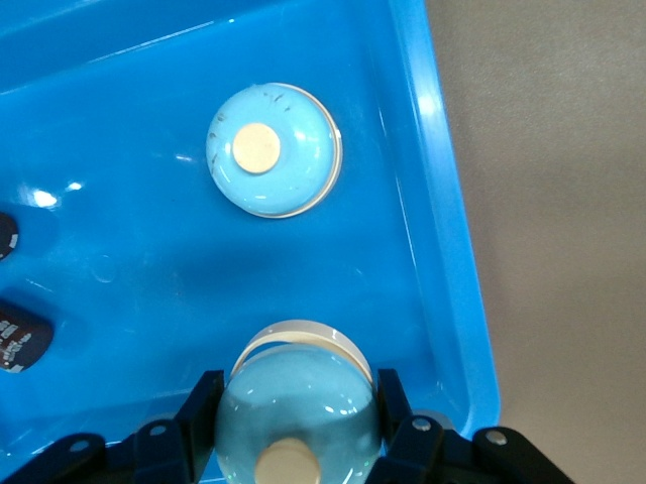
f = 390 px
How far does the camera sit from the point at (500, 212)? Report lengths in millimeters. Format: JSON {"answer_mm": 196}
Compared with the point at (396, 459), is the point at (191, 460) farther from the camera? Format: JSON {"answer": true}
Estimate the camera's range to the point at (551, 102). Report lengths in millimeters. Format: JSON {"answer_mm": 185}
What's the distance to the point at (524, 305) from the camera position? Report lengths in millimeters. Format: JSON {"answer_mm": 201}
Depth of the point at (418, 372) from the viewer? Report lengths in millimeters. Format: JSON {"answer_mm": 208}
Work out how far the point at (396, 459) is from the point at (347, 194). Report lengths in millimeters. Format: JSON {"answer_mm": 133}
How far away does the point at (347, 194) sit from the point where this was shot? Report lengths in millimeters. Format: JSON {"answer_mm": 201}
